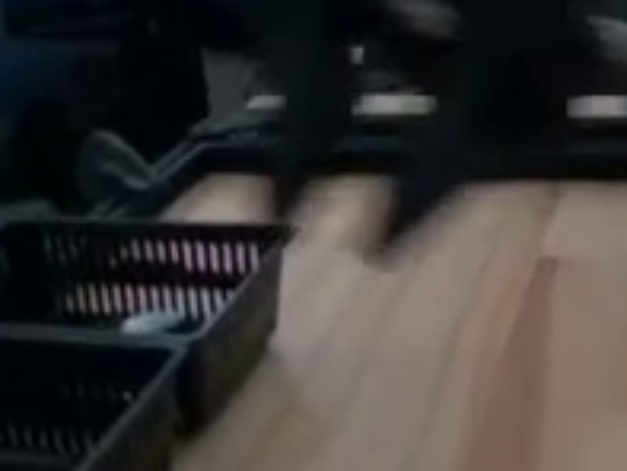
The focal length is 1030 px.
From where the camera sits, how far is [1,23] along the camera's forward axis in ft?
9.297

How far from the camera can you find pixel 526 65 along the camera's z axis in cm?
28.4

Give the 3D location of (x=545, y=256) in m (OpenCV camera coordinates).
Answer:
(0.125, 0.011, 0.546)

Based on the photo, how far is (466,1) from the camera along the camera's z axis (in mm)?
280

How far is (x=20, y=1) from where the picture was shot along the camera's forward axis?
2994mm

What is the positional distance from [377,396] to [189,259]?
12.2 centimetres

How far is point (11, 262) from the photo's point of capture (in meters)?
0.525

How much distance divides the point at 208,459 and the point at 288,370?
0.070 meters

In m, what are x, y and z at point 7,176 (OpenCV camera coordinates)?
(-0.754, -0.136, 2.780)

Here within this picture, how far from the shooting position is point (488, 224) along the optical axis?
1.942ft

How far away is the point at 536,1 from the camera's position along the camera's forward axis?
0.910 feet

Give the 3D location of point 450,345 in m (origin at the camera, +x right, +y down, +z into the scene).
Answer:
(0.064, 0.051, 0.472)

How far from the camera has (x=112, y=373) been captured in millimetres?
409

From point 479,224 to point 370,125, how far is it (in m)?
0.165

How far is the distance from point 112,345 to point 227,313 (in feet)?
0.154

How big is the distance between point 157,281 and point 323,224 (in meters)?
0.135

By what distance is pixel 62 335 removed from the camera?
1.358 ft
